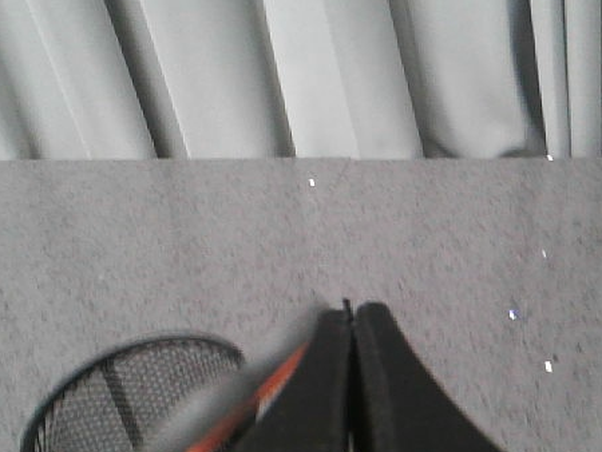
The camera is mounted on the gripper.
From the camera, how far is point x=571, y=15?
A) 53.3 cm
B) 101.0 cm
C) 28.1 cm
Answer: A
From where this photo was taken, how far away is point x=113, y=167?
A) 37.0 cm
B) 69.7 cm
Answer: B
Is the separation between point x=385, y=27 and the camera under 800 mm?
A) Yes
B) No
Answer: A
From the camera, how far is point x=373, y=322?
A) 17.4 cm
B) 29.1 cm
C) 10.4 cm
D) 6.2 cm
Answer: C
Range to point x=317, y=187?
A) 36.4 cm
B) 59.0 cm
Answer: B
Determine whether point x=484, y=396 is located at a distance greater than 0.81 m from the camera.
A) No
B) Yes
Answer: A
